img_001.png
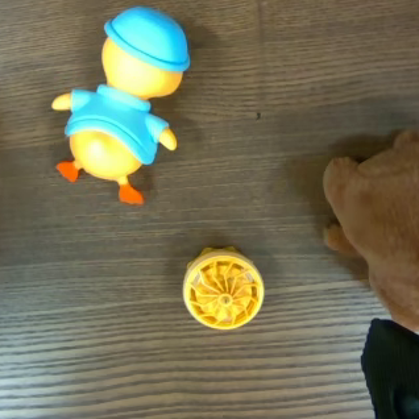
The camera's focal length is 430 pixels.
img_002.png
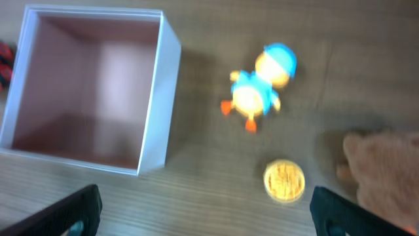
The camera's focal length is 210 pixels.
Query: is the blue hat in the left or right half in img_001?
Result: left
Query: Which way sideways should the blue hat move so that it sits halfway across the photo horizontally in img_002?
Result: left
